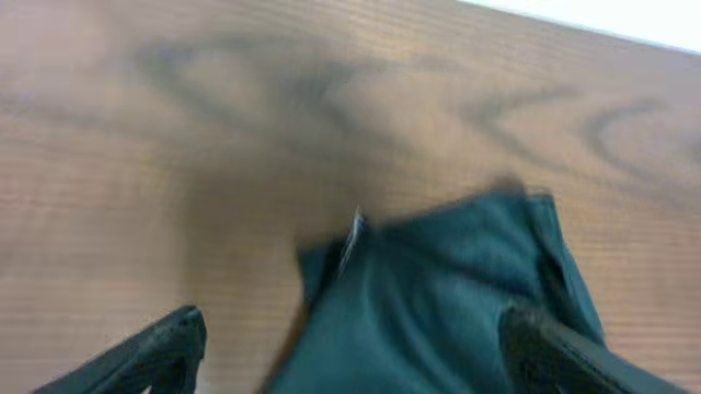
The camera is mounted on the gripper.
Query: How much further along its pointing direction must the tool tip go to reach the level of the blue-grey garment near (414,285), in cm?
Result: around 8 centimeters
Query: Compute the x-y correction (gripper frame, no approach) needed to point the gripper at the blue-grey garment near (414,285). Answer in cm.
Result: right by 3 centimeters / down by 6 centimeters
